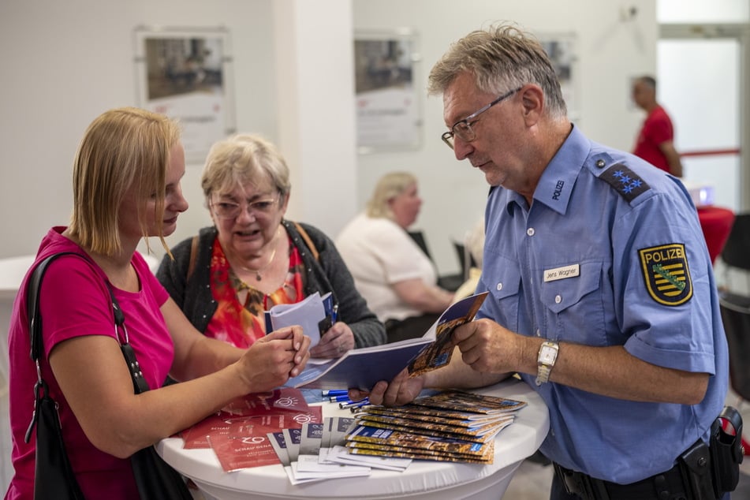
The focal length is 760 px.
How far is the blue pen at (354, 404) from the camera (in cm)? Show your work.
Edges: (338, 405), (369, 401)
True span across the line of sight ≈ 7.2 cm
Span in pixels = √((369 - 338)² + (405 - 401)²) = 31 px
Depth = focal length × true span / span in pixels = 760 × 7.2 / 31 = 176.5 cm
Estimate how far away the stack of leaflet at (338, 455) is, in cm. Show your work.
Edges: (287, 474), (411, 460)
True span across the line of sight ≈ 23.2 cm
Span in pixels = √((411 - 287)² + (474 - 460)²) = 125 px
Depth = focal length × true span / span in pixels = 760 × 23.2 / 125 = 141.1 cm
